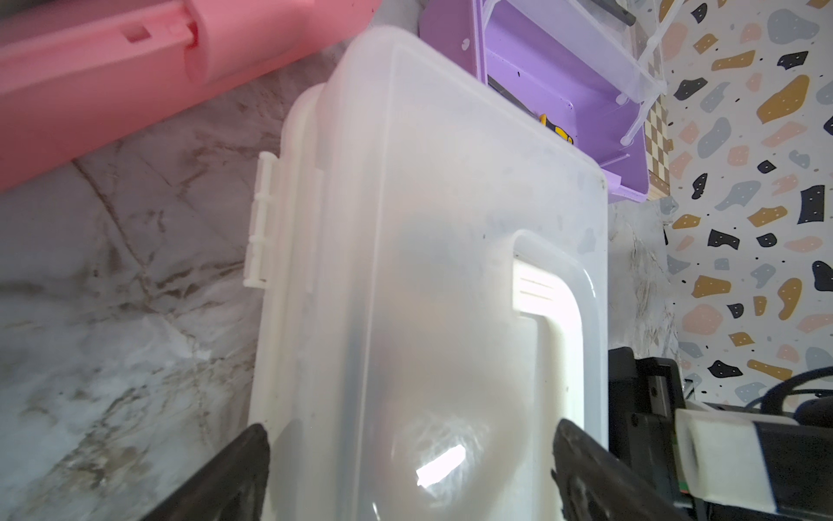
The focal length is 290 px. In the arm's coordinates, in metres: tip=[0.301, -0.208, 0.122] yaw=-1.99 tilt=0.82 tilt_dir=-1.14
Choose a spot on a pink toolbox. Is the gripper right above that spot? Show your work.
Pink toolbox: at (105, 66)
Going straight down, the gripper lands at: (311, 374)
Gap right in the image: about -0.087 m
Gap up in the image: about 0.110 m
Image right, in the arm's axes = (cos(yaw), sin(yaw)) = (cos(-1.99), sin(-1.99)) = (-0.407, -0.913)
Image up, in the arm's axes = (-sin(yaw), cos(yaw)) = (0.913, -0.407)
Move = gap right * image right + gap up * image up = -0.087 * (-0.407, -0.913) + 0.110 * (0.913, -0.407) = (0.136, 0.035) m
Target = tip + move = (0.301, -0.208) + (0.136, 0.035) = (0.437, -0.173) m
Distance to move = sqrt(0.136^2 + 0.035^2) = 0.140 m
Lined up (within 0.02 m)? 0.140 >= 0.02, so no
